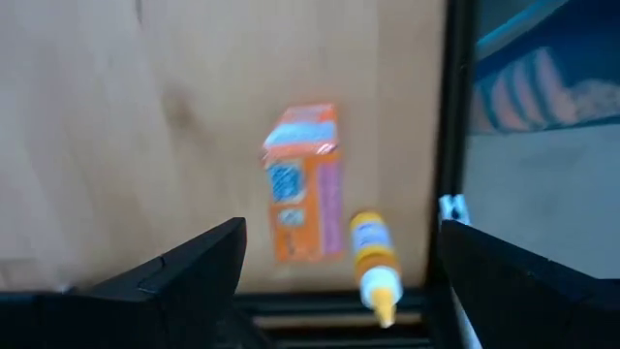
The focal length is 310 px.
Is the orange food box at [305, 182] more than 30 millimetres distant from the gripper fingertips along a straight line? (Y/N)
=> Y
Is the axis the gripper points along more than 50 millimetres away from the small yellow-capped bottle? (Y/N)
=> Y
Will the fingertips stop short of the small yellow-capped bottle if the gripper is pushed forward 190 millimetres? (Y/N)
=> N
